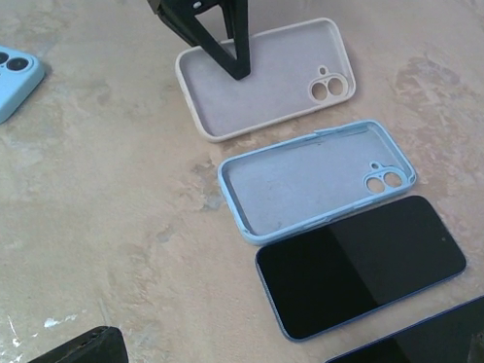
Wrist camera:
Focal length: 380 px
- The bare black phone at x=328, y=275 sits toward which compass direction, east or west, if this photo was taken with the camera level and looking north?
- East
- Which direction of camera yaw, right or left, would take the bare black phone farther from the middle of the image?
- Left
